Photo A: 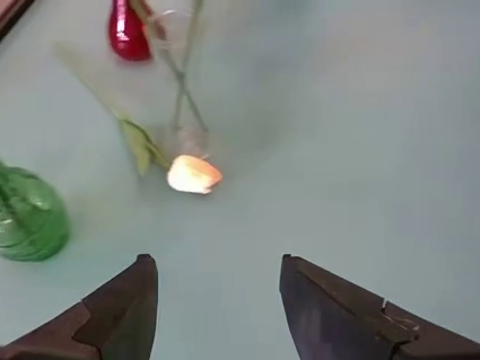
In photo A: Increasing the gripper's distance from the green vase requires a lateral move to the right.
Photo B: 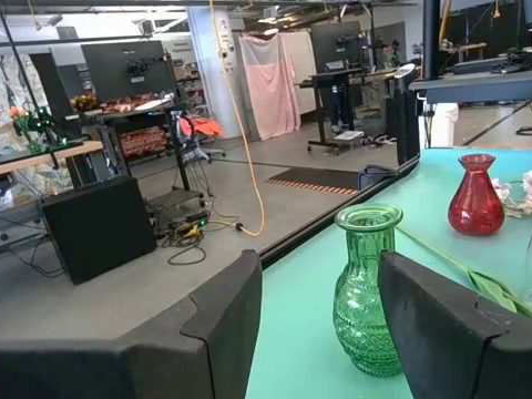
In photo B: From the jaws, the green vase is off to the right as seen in the photo.
